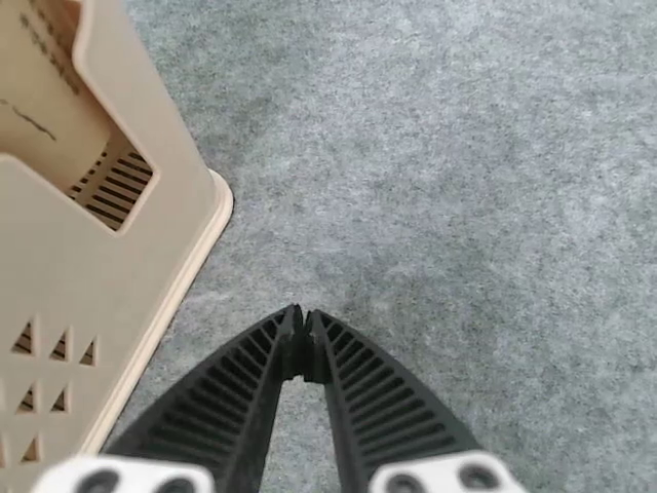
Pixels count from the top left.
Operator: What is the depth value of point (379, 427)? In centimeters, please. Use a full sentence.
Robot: Measured from the camera, point (379, 427) is 8.6 centimeters away.
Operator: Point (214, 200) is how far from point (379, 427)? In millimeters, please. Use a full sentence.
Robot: The distance from point (379, 427) to point (214, 200) is 128 millimeters.
